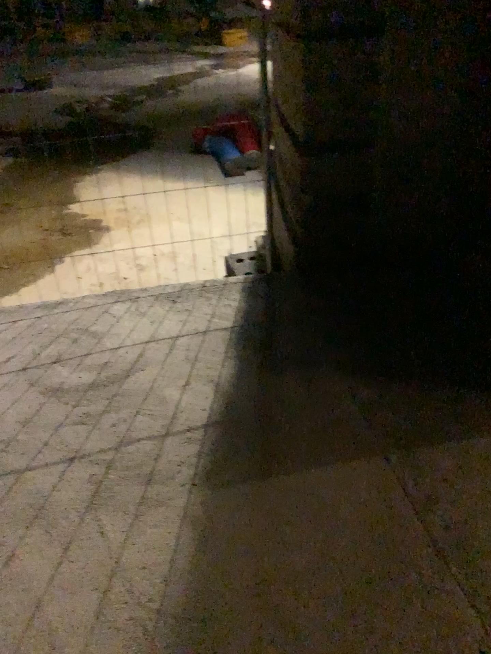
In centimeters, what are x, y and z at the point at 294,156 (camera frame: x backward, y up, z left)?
(-292, 88, -27)

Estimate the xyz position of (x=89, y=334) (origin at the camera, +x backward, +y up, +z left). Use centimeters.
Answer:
(-253, -7, 72)

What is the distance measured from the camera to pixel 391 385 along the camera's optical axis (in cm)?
204

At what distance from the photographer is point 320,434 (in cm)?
185

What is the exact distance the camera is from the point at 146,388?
84.6 inches

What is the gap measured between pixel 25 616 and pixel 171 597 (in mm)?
378

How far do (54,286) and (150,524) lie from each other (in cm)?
242

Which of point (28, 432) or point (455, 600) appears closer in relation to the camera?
point (455, 600)

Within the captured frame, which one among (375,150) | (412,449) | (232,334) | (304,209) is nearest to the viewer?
(412,449)

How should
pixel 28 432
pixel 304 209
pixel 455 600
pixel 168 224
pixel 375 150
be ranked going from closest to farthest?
pixel 455 600 < pixel 28 432 < pixel 375 150 < pixel 304 209 < pixel 168 224

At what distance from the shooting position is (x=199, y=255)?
12.7 feet

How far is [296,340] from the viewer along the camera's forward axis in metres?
2.36

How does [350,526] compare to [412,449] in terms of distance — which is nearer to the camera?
[350,526]

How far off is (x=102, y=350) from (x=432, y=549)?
5.14 ft

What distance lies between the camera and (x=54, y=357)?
94.6 inches

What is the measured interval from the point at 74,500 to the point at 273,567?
0.67 meters

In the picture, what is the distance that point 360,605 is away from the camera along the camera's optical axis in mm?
1337

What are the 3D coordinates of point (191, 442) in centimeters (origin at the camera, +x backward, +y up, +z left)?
(-188, -42, 18)

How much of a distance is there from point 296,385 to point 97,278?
210cm

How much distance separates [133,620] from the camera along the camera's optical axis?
136 cm

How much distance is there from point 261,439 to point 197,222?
113 inches

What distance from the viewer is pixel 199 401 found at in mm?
2055
